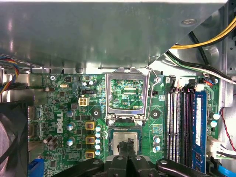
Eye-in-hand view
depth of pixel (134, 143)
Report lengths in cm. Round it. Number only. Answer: 18
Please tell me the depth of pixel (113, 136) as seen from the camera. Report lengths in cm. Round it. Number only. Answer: 18
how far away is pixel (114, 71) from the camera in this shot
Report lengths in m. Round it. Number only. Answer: 0.17
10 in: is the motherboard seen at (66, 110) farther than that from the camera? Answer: No
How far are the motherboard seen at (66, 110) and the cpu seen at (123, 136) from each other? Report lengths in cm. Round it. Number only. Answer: 8
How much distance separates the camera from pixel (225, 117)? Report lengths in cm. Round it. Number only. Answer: 20
